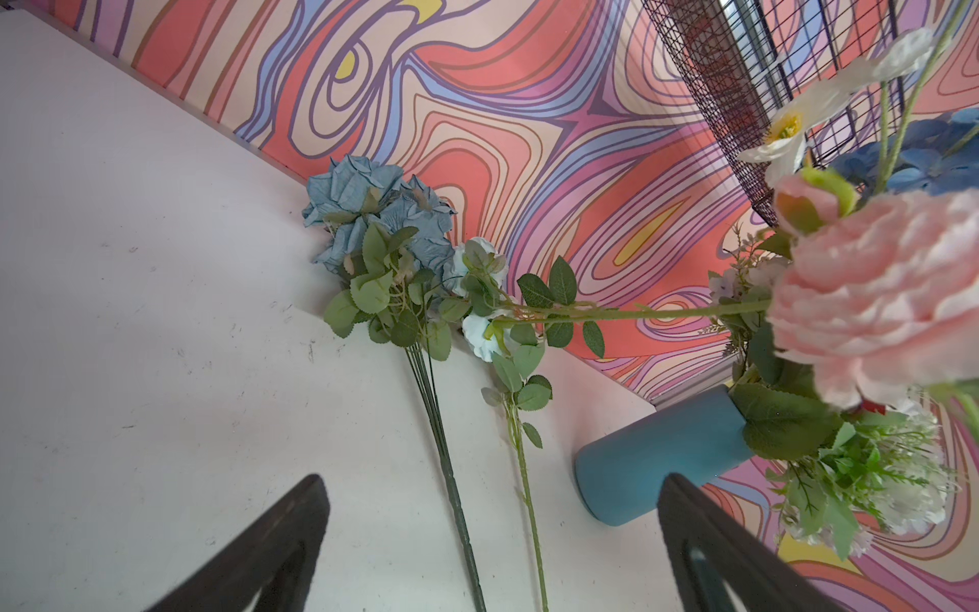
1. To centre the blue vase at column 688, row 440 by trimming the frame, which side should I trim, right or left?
left
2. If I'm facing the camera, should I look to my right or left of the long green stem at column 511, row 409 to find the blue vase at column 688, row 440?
left
